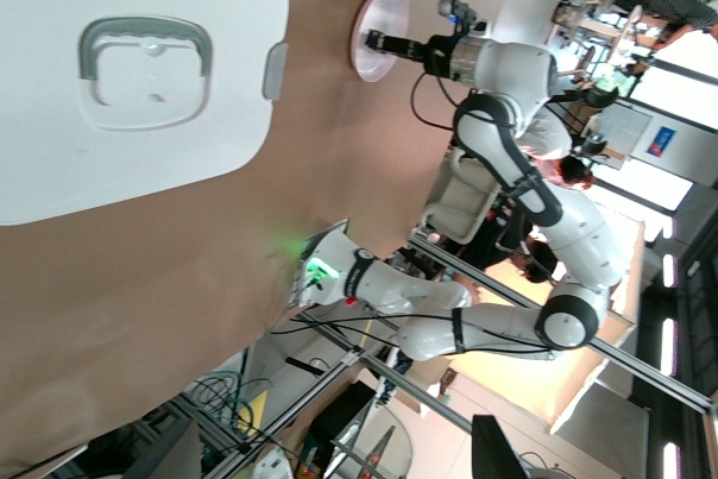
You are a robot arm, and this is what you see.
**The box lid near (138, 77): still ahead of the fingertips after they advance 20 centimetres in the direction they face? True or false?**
True

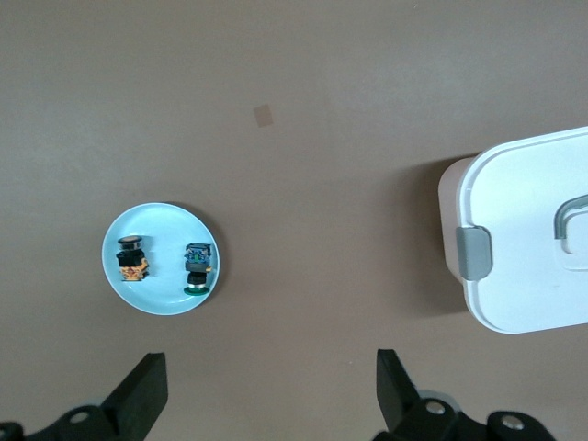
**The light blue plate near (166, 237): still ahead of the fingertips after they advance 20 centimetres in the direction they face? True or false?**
True

